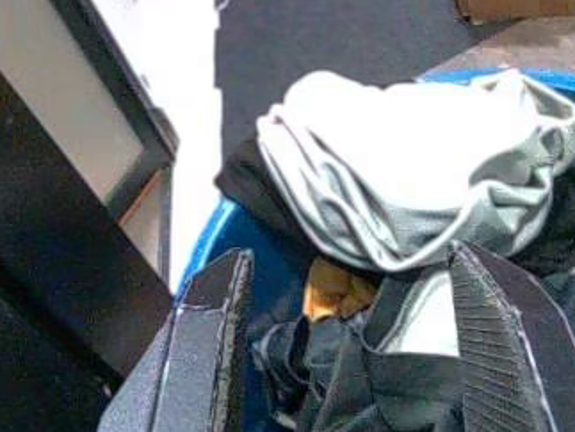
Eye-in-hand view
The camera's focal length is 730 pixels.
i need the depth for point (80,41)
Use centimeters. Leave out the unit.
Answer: 103.8
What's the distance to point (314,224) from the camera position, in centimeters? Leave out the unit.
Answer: 41.1
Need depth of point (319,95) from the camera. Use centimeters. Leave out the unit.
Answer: 43.0
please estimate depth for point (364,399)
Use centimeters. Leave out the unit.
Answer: 37.9
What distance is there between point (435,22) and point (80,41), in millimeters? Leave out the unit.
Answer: 579
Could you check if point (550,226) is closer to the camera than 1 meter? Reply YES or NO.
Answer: YES.
